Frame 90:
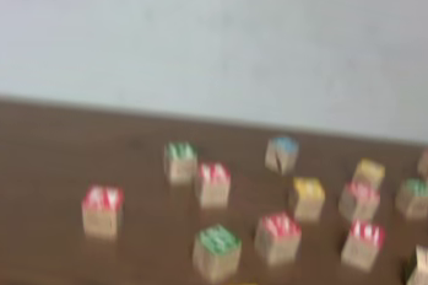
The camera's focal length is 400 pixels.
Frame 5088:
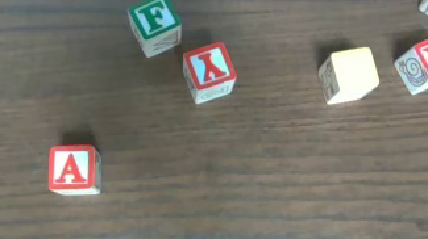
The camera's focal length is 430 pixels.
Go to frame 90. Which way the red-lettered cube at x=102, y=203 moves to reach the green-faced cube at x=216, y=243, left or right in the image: right.
